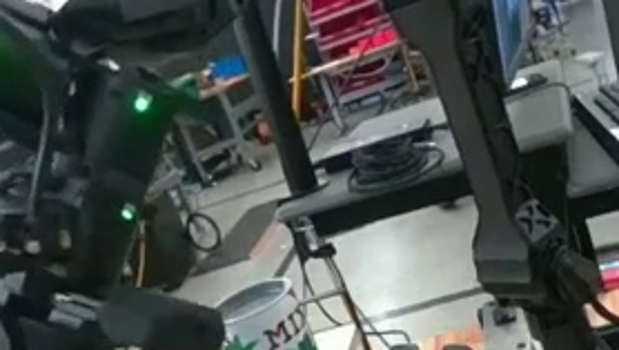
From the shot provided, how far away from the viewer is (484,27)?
579 mm

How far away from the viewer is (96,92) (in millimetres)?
397

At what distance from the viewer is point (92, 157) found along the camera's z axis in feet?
1.282

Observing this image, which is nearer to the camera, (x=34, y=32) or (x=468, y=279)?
(x=34, y=32)

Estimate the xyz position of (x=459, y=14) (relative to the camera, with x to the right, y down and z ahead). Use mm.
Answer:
(117, -123, 566)

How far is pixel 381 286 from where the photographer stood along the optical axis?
339.0 cm

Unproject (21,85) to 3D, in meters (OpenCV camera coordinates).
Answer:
(-0.144, -0.044, 0.379)

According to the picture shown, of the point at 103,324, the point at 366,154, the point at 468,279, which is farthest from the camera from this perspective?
the point at 468,279

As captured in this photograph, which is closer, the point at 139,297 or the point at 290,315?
the point at 139,297

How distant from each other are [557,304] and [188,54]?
0.398 m

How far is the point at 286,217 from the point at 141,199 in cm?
74.5

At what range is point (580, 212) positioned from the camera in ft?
3.173

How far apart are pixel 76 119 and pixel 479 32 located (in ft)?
1.069

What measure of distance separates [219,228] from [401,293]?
2061 millimetres

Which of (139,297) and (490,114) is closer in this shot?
(139,297)

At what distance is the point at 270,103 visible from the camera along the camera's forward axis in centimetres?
112.6

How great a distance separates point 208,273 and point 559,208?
138.71 inches

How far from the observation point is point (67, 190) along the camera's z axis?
380mm

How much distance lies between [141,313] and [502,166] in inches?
14.07

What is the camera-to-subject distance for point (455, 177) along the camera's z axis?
1.036 metres

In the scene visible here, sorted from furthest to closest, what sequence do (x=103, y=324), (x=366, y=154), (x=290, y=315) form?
1. (x=366, y=154)
2. (x=290, y=315)
3. (x=103, y=324)

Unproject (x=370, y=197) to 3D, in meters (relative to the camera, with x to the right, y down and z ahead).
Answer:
(0.092, 0.035, 1.070)

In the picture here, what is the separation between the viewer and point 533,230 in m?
0.611
